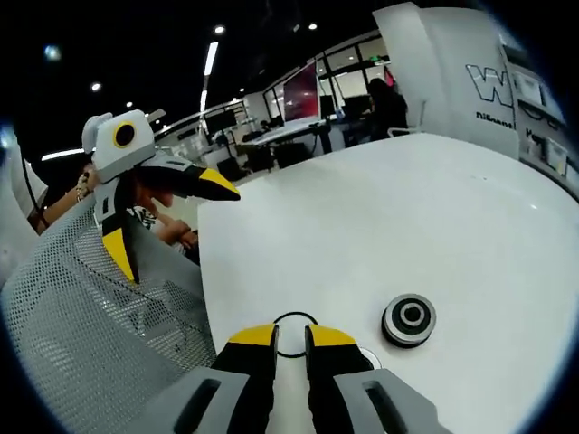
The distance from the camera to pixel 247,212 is 35.7 cm.
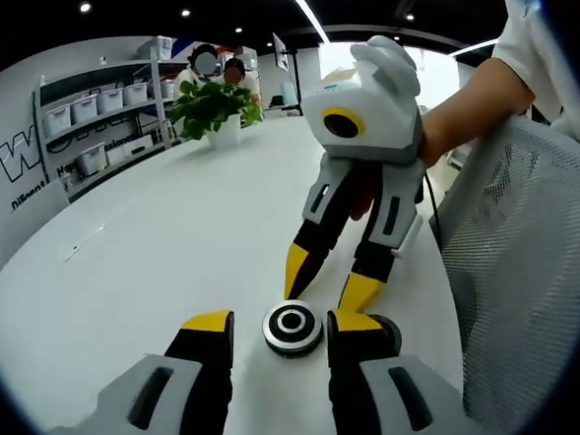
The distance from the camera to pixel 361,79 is 9.2 cm.
